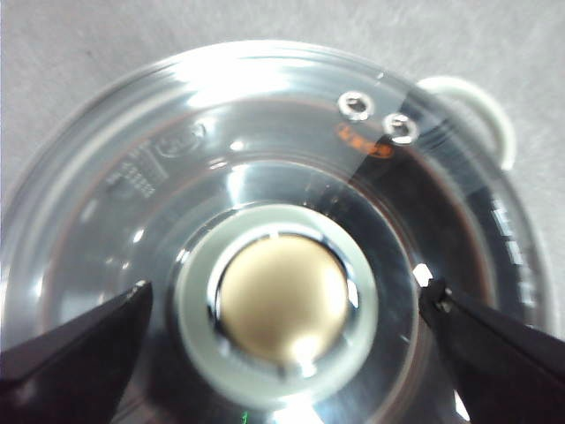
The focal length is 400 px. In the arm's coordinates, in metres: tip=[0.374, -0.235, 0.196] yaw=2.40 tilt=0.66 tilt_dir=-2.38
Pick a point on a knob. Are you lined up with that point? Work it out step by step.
Knob: pixel (281, 299)
Where the gripper would land if lowered straight down: (288, 293)
Offset right in the picture ≈ -0.003 m
Offset up in the picture ≈ -0.003 m
Picture right, in the arm's axes = (cos(yaw), sin(yaw)) = (cos(2.40), sin(2.40)) = (-0.737, 0.675)
Picture up, in the arm's axes = (-sin(yaw), cos(yaw)) = (-0.675, -0.737)
Move = offset right × picture right + offset up × picture up = -0.003 × (-0.737, 0.675) + (-0.003) × (-0.675, -0.737) = (0.004, 0.000) m
New position = tip + move = (0.374, -0.235) + (0.004, 0.000) = (0.378, -0.235) m
Length of the move = √(0.004² + 0.000²) = 0.004 m
Lined up (within 0.02 m)? 0.004 < 0.02, so yes
